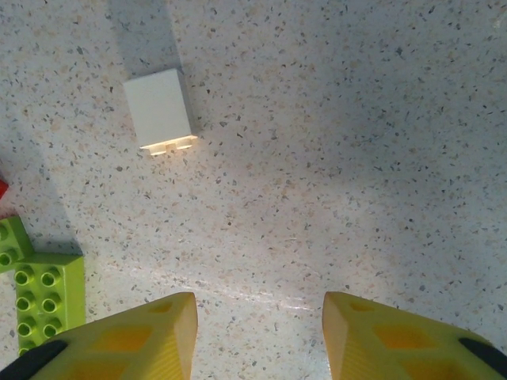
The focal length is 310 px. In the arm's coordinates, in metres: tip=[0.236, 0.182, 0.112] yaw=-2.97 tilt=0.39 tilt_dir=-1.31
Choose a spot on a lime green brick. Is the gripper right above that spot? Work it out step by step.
Lime green brick: at (50, 279)
Spot straight below the gripper: (264, 237)
Error right in the image ≈ -0.127 m
Error up in the image ≈ -0.021 m
Image right, in the arm's axes = (cos(yaw), sin(yaw)) = (cos(-2.97), sin(-2.97)) = (-0.985, -0.171)
Image up, in the arm's axes = (-sin(yaw), cos(yaw)) = (0.171, -0.985)
Move = error right * image right + error up * image up = -0.127 * (-0.985, -0.171) + (-0.021) * (0.171, -0.985) = (0.122, 0.042) m
New position = tip + move = (0.236, 0.182) + (0.122, 0.042) = (0.358, 0.224) m
Distance to move = sqrt(0.122^2 + 0.042^2) = 0.129 m
Lined up (within 0.02 m)? 0.129 >= 0.02, so no
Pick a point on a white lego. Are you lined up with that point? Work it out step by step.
White lego: at (157, 98)
Spot straight below the gripper: (264, 237)
Error right in the image ≈ -0.059 m
Error up in the image ≈ 0.083 m
Image right, in the arm's axes = (cos(yaw), sin(yaw)) = (cos(-2.97), sin(-2.97)) = (-0.985, -0.171)
Image up, in the arm's axes = (-sin(yaw), cos(yaw)) = (0.171, -0.985)
Move = error right * image right + error up * image up = -0.059 * (-0.985, -0.171) + 0.083 * (0.171, -0.985) = (0.072, -0.072) m
New position = tip + move = (0.236, 0.182) + (0.072, -0.072) = (0.308, 0.110) m
Distance to move = sqrt(0.072^2 + (-0.072)^2) = 0.102 m
Lined up (within 0.02 m)? 0.102 >= 0.02, so no
